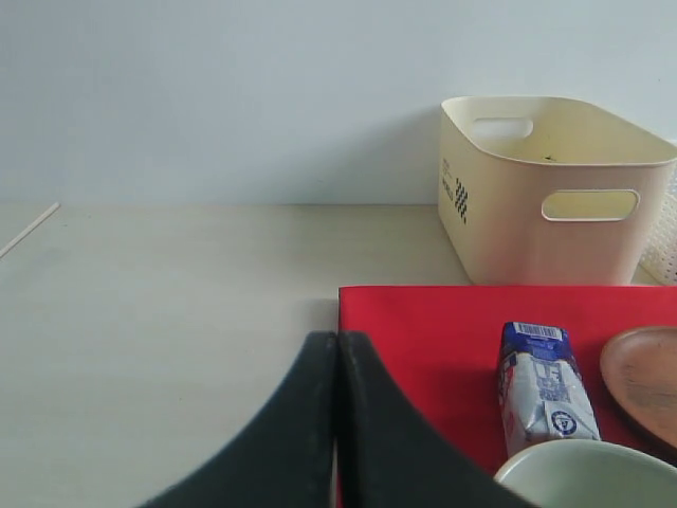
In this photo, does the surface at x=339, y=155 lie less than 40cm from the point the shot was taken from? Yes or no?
no
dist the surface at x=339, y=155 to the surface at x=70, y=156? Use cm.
34.0cm
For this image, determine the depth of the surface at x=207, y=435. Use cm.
35.1cm
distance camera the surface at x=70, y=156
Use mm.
665mm
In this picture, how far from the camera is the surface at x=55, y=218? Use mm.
658mm
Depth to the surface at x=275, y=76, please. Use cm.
61.1cm
